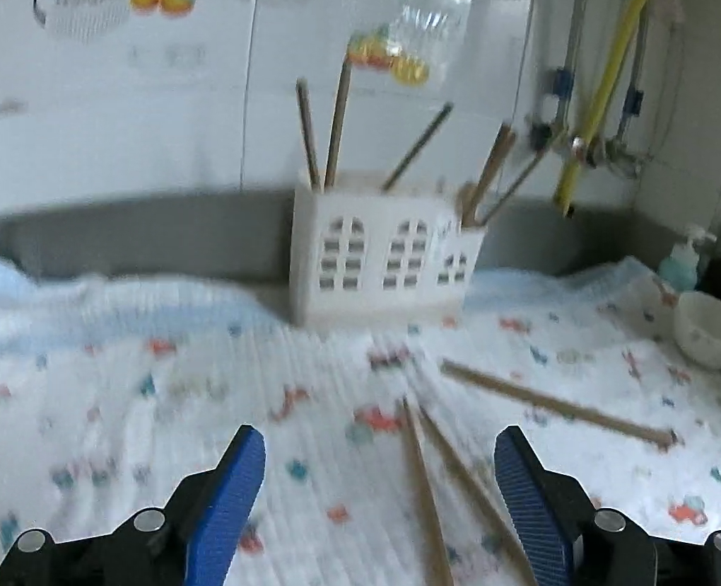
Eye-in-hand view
Give me the depth of the white utensil holder at <385, 258>. I need it in centimetres. 40.1 cm
Give me the depth of the yellow hose at <616, 61>. I need it in centimetres. 45.3 cm
Give me the depth of the patterned cloth at <108, 401>. I need it in centimetres. 29.8 cm
Give me the depth of the point at <452, 29>. I need it in centimetres. 42.8 cm
Give me the depth of the point at <290, 67>. I need it in centimetres. 39.8 cm
Give me the depth of the point at <367, 41>. I need it in centimetres. 40.8 cm
Estimate how far from the lens the point at <661, 512> is. I need it in centimetres. 24.7 cm
